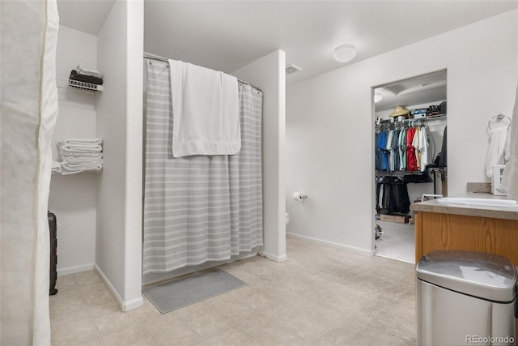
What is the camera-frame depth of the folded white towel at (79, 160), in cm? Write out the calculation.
Edge pixels: (61, 160), (102, 160)
Real span across the line of sight ≈ 35.6 cm
Span in the image = 102 − 61 = 41 px
Focal length ≈ 260 px
Depth = focal length × real span ÷ span in the image = 260 × 35.6 ÷ 41 = 225.8 cm
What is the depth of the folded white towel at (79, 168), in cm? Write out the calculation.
Edge pixels: (60, 168), (102, 168)
Real span across the line of sight ≈ 35.6 cm
Span in the image = 102 − 60 = 42 px
Depth = focal length × real span ÷ span in the image = 260 × 35.6 ÷ 42 = 220.4 cm
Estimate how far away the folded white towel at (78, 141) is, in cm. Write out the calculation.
Edge pixels: (60, 141), (102, 142)
Real span across the line of sight ≈ 36.5 cm
Span in the image = √((102 − 60)² + (142 − 141)²) = 42 px
Depth = focal length × real span ÷ span in the image = 260 × 36.5 ÷ 42 = 226.0 cm
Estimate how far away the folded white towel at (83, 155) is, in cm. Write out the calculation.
Edge pixels: (59, 154), (102, 154)
Real span across the line of sight ≈ 37.5 cm
Span in the image = 102 − 59 = 43 px
Depth = focal length × real span ÷ span in the image = 260 × 37.5 ÷ 43 = 226.7 cm
